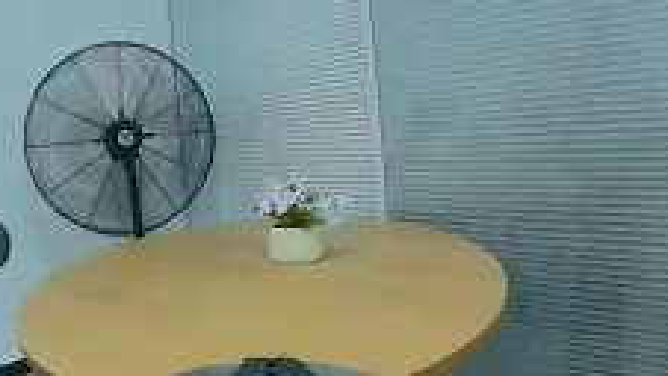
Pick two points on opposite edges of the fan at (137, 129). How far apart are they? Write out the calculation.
Actual size ≈ 74.3 cm
Endpoints: (37, 180), (201, 98)
Size in pixels = √((201 − 37)² + (180 − 98)²) = 183 px
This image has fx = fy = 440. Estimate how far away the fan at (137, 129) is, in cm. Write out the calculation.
Depth = focal length × actual size / size in pixels = 440 × 74.3 / 183 = 178.6 cm
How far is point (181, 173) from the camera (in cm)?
187.4
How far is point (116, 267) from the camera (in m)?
1.01
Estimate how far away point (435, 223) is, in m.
1.26
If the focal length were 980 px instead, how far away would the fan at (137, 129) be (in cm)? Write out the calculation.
Depth = focal length × actual size / size in pixels = 980 × 74.3 / 183 = 397.9 cm
